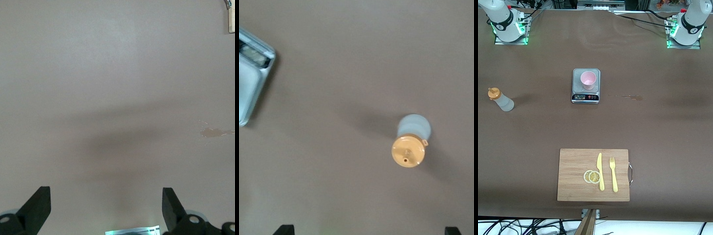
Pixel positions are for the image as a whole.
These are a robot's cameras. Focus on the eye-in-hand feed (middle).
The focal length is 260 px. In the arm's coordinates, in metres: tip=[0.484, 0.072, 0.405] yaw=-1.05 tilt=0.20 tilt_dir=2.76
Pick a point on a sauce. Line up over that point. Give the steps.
Sauce: at (409, 141)
Where the gripper would land: (405, 138)
Error right in the image ≈ 0.007 m
Error up in the image ≈ -0.004 m
Image right, in the arm's axes = (cos(yaw), sin(yaw)) = (cos(-1.05), sin(-1.05)) = (0.498, -0.867)
Image up, in the arm's axes = (-sin(yaw), cos(yaw)) = (0.867, 0.498)
Move = error right * image right + error up * image up = 0.007 * (0.498, -0.867) + (-0.004) * (0.867, 0.498) = (0.000, -0.008) m
Target = tip + move = (0.484, 0.072) + (0.000, -0.008) = (0.484, 0.064) m
Distance to move = sqrt(0.000^2 + (-0.008)^2) = 0.008 m
Lined up already (within 0.02 m)? 0.008 < 0.02, so yes
